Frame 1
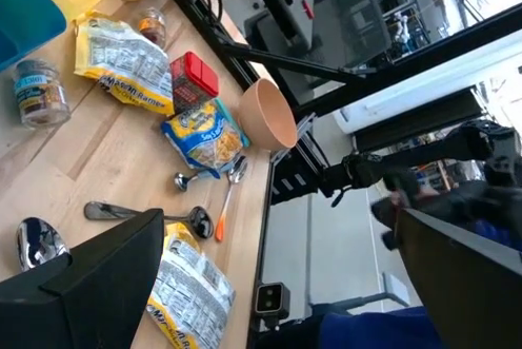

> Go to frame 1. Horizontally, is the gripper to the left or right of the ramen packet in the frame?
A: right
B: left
A
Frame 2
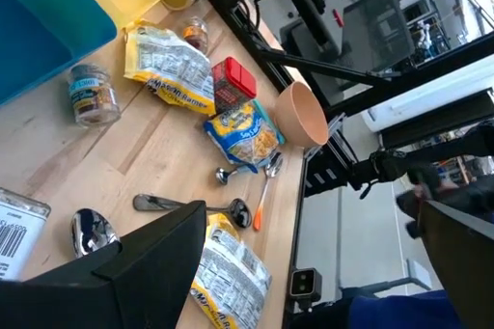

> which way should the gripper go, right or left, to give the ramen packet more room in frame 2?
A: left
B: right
B
